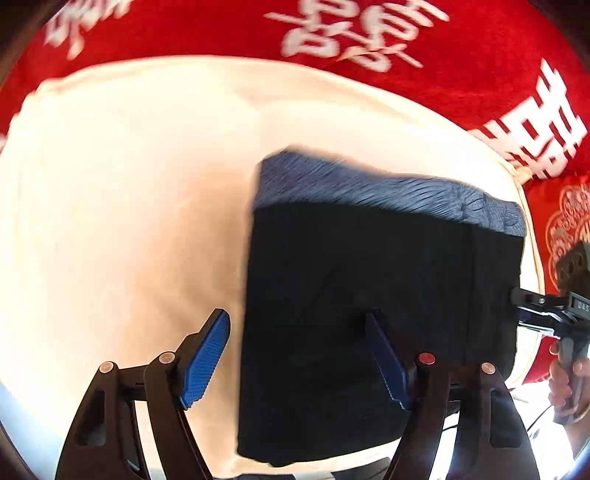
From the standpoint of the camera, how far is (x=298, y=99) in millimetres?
230

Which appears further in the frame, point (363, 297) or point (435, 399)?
point (363, 297)

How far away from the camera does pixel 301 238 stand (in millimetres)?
134

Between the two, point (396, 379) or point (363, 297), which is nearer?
point (396, 379)

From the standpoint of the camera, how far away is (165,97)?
0.21m

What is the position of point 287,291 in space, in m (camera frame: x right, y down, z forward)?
(-0.004, 0.024, 0.126)

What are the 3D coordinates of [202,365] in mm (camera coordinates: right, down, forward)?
(-36, 46, 76)

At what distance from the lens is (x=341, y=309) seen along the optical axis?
0.12m

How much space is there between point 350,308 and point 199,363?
0.09 meters

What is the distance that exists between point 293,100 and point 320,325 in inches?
9.69

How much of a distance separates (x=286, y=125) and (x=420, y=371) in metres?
0.25

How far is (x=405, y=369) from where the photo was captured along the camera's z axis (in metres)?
0.06

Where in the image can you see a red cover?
(461, 55)

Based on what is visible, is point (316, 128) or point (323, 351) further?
point (316, 128)

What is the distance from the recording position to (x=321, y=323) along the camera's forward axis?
0.393 ft

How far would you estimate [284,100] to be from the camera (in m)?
0.23

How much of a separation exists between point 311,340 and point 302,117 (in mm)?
226

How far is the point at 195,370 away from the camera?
2.69 inches

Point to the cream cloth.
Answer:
[128,203]
